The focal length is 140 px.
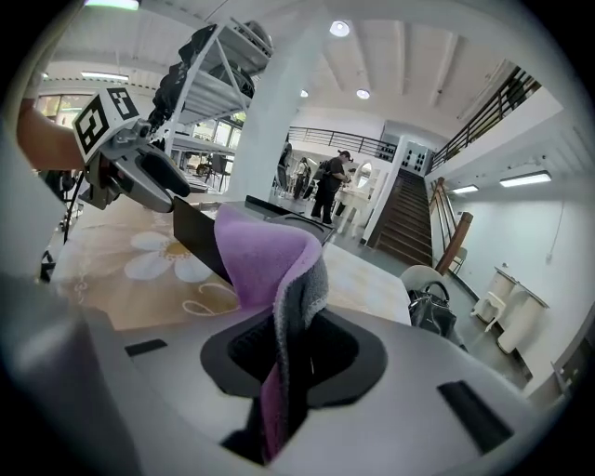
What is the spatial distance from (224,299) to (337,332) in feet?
0.463

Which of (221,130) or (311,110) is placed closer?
(221,130)

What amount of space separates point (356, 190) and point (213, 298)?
2.817 m

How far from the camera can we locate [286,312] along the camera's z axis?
79mm

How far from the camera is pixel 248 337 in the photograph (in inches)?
2.49

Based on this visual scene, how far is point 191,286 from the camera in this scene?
0.147 m

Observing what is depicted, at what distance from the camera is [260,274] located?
0.402ft

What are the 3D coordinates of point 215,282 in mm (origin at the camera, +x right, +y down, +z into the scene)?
(-112, 66, 168)

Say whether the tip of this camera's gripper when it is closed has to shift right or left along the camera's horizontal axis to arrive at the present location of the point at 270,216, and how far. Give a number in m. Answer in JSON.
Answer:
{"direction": "left", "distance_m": 0.055}

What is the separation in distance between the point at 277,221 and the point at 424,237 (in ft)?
11.544

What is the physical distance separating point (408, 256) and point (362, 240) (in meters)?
0.965

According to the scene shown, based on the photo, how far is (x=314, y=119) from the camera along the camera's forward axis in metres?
5.346

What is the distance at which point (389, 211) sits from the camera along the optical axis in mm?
2102

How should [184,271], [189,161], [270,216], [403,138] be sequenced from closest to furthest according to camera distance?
[184,271] → [270,216] → [403,138] → [189,161]

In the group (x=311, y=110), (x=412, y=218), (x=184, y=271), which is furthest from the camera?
(x=311, y=110)

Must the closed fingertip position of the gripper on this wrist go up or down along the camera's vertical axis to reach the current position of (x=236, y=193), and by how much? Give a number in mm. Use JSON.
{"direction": "up", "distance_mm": 334}

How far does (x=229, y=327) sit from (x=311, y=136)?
7.230m

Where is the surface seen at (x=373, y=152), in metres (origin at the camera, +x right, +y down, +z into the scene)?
(3.227, -3.496, 5.183)

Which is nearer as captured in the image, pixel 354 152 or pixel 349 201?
pixel 349 201

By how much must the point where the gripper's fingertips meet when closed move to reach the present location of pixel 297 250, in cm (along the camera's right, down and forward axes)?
(0.6, -3.9, 0.7)

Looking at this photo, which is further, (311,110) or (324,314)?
(311,110)

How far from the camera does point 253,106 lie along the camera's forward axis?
735 mm

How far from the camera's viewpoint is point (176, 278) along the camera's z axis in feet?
0.479

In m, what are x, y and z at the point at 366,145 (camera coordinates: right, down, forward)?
(2.943, -3.815, 5.154)

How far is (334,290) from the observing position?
237 millimetres

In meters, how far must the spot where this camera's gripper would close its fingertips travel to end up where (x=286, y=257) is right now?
0.034

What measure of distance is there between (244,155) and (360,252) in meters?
1.937
